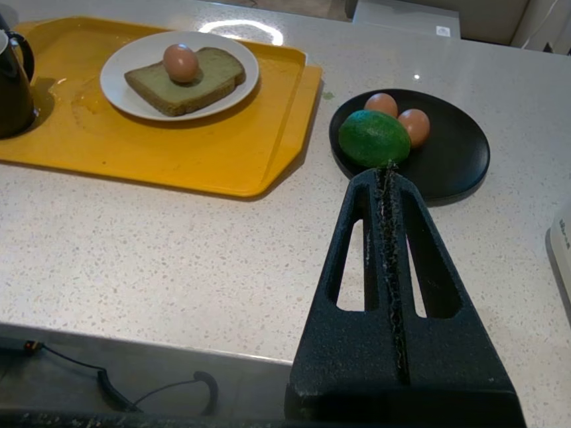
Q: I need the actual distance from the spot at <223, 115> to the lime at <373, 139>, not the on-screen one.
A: Approximately 21.1 cm
